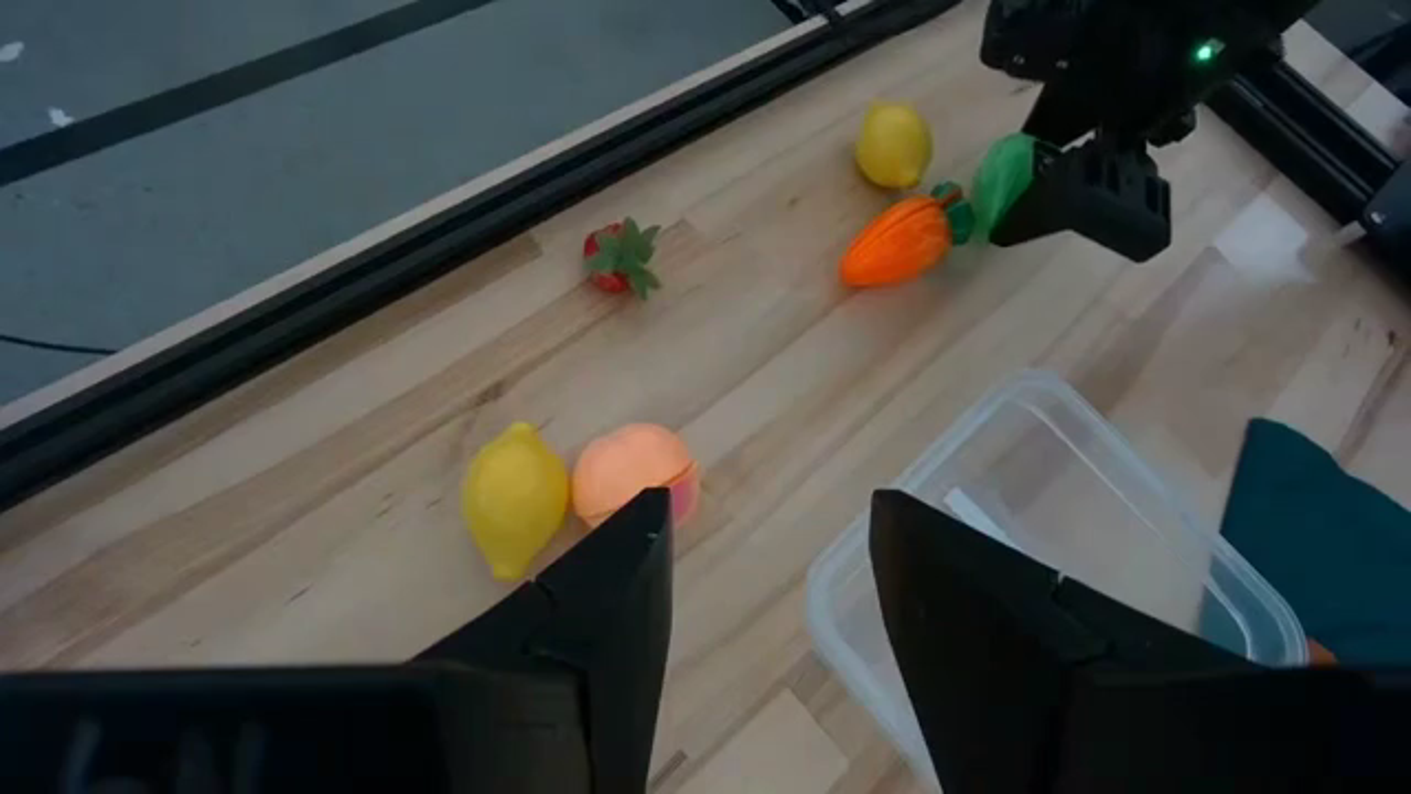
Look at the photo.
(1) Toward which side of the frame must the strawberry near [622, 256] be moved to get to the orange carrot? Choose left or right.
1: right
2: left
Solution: 1: right
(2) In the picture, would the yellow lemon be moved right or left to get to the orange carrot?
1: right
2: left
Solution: 1: right
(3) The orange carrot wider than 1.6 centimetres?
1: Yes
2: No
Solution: 1: Yes
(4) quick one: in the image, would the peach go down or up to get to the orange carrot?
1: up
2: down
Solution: 1: up
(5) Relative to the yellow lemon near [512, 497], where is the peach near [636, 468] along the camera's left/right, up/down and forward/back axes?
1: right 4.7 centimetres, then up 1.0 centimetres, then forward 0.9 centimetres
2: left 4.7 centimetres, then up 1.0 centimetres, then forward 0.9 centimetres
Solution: 1: right 4.7 centimetres, then up 1.0 centimetres, then forward 0.9 centimetres
